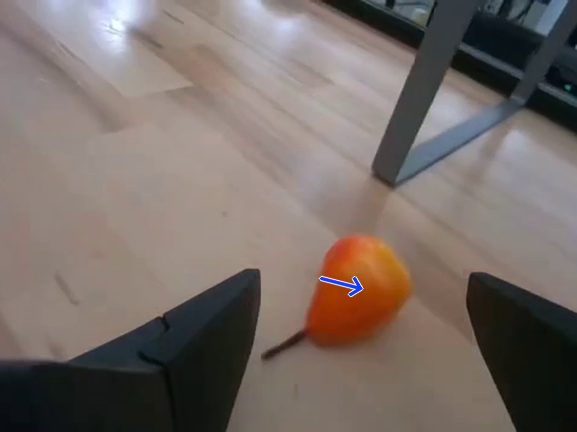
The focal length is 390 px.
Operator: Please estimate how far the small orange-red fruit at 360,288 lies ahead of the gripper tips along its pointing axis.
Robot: 0.2 in
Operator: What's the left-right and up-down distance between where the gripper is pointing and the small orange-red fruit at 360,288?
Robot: 0.1 in to the left, 0.2 in down
